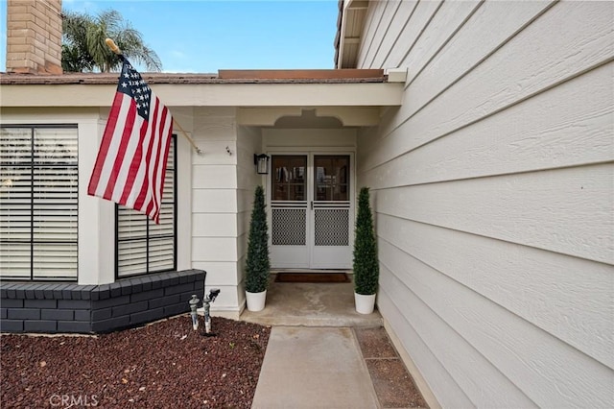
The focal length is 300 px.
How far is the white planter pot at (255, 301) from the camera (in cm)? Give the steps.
Edges: (255, 292), (255, 312)
Actual size ≈ 22.3 cm
Size in the image = 312 - 292 = 20 px
Distance from the camera = focal length × actual size / size in the image = 300 × 22.3 / 20 = 334.5 cm
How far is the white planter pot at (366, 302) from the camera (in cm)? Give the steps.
Edges: (365, 294), (365, 314)
Actual size ≈ 22.3 cm
Size in the image = 314 - 294 = 20 px
Distance from the camera = focal length × actual size / size in the image = 300 × 22.3 / 20 = 334.5 cm
